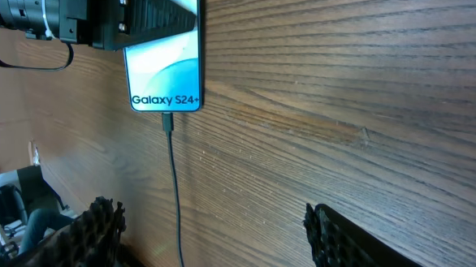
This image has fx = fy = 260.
Find the gripper displacement, left-right and up-down in the camera view, that aligns it with the phone. Answer in centimetres.
5 to the left, 2 up

how far forward must the claw go to be level with the phone
Answer in centimetres. Just the number.
18

